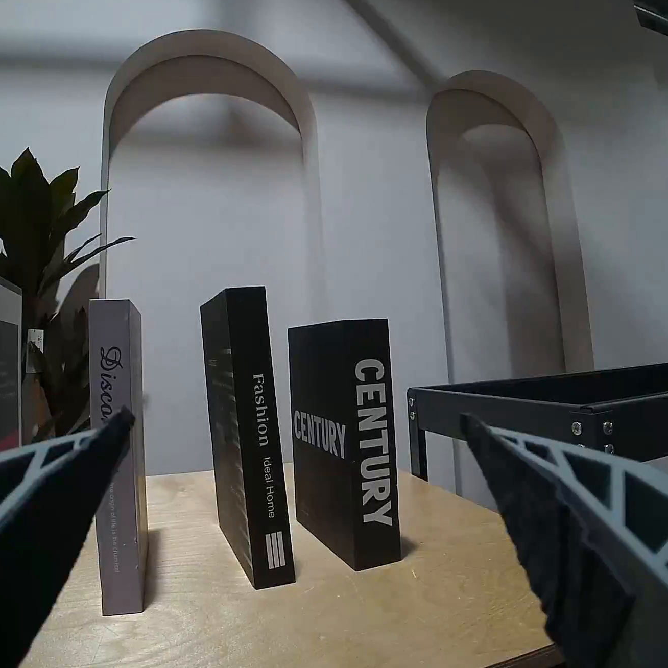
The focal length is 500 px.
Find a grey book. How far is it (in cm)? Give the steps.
Pixel: (111, 319)
Edge pixels: (113, 299), (123, 613)
Apparent span = √((123 - 113)² + (613 - 299)²) = 314 px
Actual span ≈ 23.9 cm
Distance from the camera = focal length · actual span / apparent span = 500 · 23.9 / 314 = 38.1 cm
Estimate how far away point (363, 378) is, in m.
0.440
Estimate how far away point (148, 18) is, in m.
1.790
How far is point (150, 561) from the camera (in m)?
0.447
